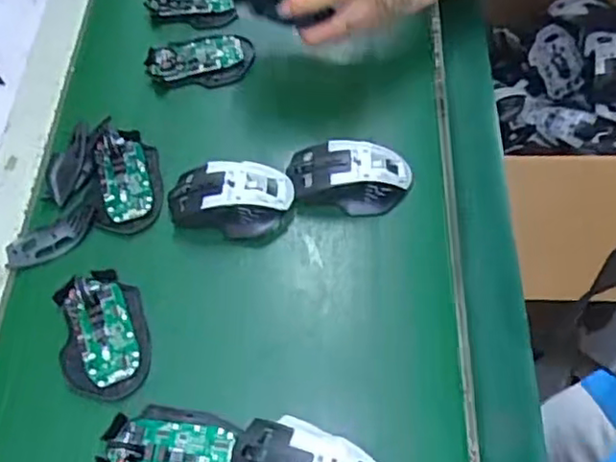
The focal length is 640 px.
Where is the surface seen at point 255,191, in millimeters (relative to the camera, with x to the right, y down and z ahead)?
(-47, -36, 583)

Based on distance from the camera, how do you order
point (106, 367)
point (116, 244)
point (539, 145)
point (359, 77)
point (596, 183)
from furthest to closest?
point (539, 145), point (596, 183), point (359, 77), point (116, 244), point (106, 367)

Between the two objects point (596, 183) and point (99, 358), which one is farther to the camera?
point (596, 183)

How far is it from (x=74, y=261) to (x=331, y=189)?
245 millimetres

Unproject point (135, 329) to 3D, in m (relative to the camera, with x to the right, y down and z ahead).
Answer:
(-0.147, 0.084, 0.551)

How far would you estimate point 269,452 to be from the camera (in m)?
0.469

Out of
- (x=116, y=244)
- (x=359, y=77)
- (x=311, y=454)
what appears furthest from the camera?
(x=359, y=77)

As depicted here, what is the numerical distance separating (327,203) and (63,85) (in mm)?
331

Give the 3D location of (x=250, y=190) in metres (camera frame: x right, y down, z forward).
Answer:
(-0.052, -0.037, 0.582)

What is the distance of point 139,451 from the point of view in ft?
1.614

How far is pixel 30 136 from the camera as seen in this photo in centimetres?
66.8

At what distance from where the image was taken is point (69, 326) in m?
0.551

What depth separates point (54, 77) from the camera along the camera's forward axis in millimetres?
709

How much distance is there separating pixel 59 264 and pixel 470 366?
1.231 ft

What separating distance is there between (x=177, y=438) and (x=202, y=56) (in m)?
0.406

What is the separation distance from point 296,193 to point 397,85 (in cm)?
20.5

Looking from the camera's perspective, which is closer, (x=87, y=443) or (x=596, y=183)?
(x=87, y=443)

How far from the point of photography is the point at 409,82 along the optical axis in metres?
0.709

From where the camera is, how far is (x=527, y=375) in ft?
1.723

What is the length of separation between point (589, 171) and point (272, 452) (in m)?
0.529

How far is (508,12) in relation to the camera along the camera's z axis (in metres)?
0.952

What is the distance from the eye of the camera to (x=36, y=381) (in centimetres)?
53.3

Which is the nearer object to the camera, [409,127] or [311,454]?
[311,454]
